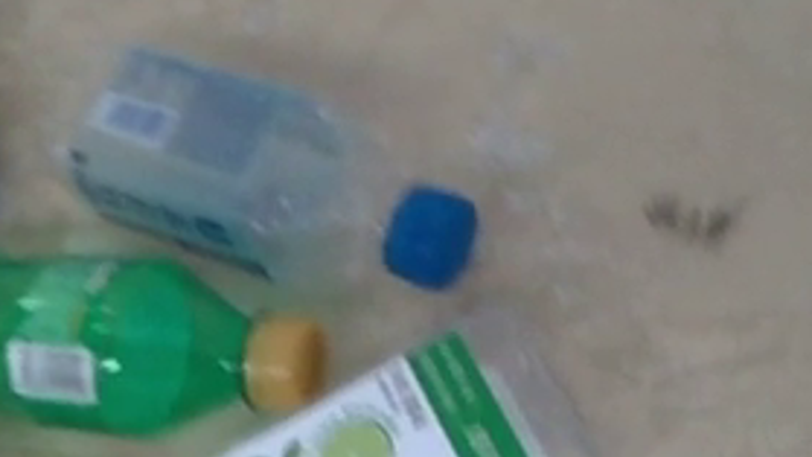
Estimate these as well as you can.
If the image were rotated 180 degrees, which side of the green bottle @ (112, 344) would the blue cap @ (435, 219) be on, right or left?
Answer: Left
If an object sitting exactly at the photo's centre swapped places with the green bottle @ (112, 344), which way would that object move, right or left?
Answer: Left
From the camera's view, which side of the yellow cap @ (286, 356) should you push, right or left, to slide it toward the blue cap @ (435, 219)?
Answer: Left
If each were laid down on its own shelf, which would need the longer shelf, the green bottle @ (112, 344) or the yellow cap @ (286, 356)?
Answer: The green bottle
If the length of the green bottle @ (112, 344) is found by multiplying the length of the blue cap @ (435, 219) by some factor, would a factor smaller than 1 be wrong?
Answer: Yes
